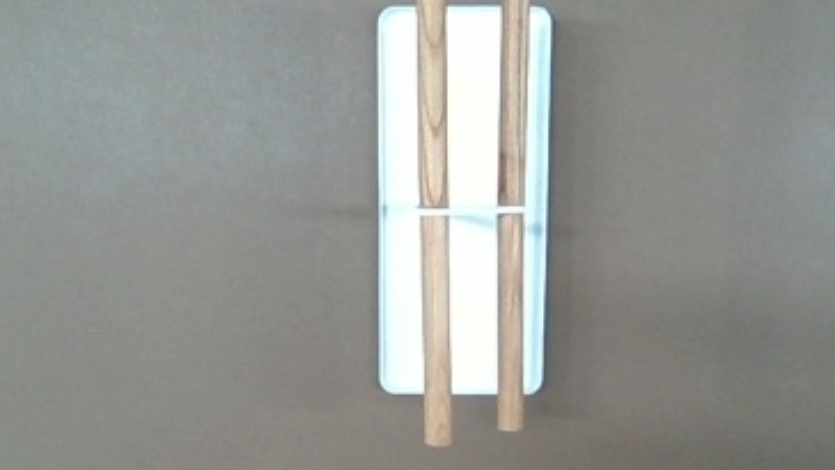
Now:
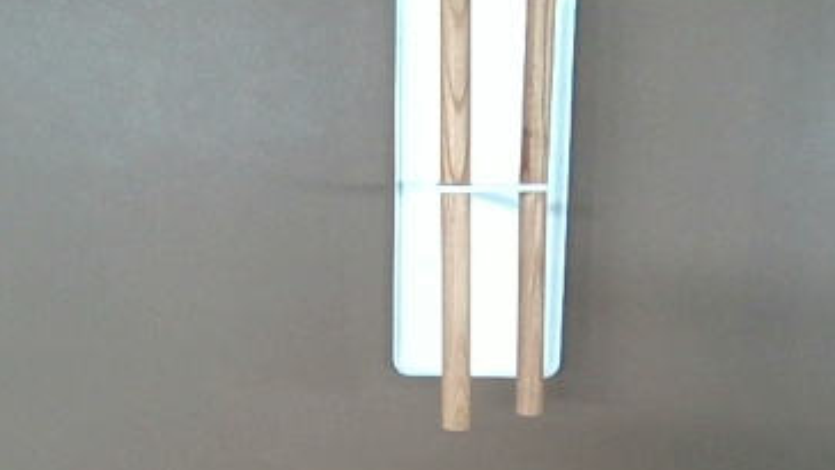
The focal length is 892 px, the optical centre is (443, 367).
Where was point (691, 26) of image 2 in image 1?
[664, 52]
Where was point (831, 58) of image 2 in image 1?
[800, 81]
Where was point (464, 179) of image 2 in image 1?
[442, 203]
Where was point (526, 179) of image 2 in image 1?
[503, 202]
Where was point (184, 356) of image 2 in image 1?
[175, 377]
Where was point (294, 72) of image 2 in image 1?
[280, 100]
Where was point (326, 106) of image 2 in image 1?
[311, 133]
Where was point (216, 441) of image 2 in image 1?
[207, 460]
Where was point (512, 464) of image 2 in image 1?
out of view
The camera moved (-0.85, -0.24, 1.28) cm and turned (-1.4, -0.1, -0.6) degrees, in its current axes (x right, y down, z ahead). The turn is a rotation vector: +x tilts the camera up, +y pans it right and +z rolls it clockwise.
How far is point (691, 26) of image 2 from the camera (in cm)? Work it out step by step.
In image 1: (664, 52)
Lens distortion: small
Corrected for the turn = (664, 52) rotated by (1.4, 0.1, 0.6) degrees = (671, 29)
Disparity in x = 671 - 691 = -20 px
Pixels from centre = 671 - 443 = 228 px
Depth = (focal length * move right - pixels from centre * move ahead) / disparity = (892 * (-0.85) - 228 * 1.28) / (-20) = (-758.2 - 291.84) / (-20) = -1050.04 / (-20) = 52.5 cm
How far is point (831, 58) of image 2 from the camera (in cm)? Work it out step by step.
In image 1: (800, 81)
Lens distortion: small
Corrected for the turn = (800, 81) rotated by (1.4, 0.1, 0.6) degrees = (808, 60)
Disparity in x = 808 - 831 = -23 px
Pixels from centre = 808 - 443 = 365 px
Depth = (focal length * move right - pixels from centre * move ahead) / disparity = (892 * (-0.85) - 365 * 1.28) / (-23) = (-758.2 - 467.2) / (-23) = -1225.4 / (-23) = 53.3 cm
